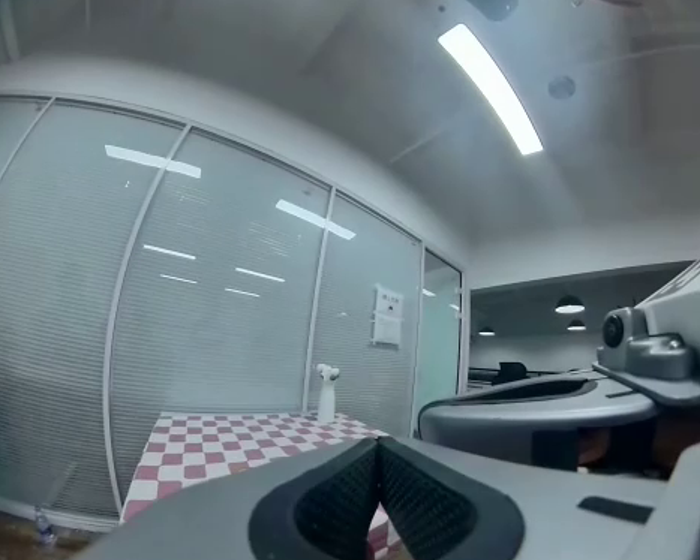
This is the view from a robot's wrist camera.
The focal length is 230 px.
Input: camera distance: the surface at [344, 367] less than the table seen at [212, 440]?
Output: Nope.
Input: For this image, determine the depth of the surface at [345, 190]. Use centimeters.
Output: Approximately 178.3cm.
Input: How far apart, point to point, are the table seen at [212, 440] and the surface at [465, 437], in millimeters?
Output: Approximately 959mm.
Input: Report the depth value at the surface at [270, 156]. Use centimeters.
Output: Approximately 148.0cm.
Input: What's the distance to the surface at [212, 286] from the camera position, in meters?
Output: Approximately 1.135m.
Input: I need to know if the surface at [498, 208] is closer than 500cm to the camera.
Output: Yep.
